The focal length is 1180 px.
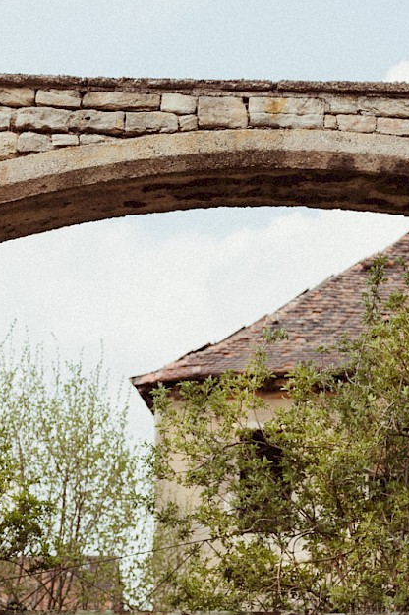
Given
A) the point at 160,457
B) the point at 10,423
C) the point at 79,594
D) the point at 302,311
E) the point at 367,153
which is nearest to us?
the point at 367,153

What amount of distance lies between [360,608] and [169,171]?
284 cm

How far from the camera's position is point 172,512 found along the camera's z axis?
8.39 m

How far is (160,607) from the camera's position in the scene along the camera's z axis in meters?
9.24

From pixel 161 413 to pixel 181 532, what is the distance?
2.89 feet

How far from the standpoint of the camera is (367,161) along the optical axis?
6.98 m

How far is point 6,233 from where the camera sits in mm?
7510

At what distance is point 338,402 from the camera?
746 centimetres

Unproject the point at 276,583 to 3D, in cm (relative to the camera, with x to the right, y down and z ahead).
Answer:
(46, 178, 751)

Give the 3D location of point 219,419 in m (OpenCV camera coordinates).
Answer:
(0.11, 0.78, 8.22)

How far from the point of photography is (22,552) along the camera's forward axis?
7.62 meters

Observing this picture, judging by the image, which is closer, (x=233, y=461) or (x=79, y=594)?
(x=233, y=461)

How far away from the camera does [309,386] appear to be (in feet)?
26.1

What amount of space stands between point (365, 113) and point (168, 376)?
1005cm

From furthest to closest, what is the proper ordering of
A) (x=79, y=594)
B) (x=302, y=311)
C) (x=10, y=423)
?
(x=302, y=311) → (x=10, y=423) → (x=79, y=594)

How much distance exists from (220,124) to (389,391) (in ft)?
6.17

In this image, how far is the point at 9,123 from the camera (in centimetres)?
702

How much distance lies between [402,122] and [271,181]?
2.83ft

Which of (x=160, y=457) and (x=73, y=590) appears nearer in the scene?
(x=160, y=457)

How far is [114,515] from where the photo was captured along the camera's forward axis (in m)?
13.4

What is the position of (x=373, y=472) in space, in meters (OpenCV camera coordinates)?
(1.07, 1.04, 7.40)

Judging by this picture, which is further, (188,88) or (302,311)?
(302,311)

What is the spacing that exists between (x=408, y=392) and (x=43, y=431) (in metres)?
7.40
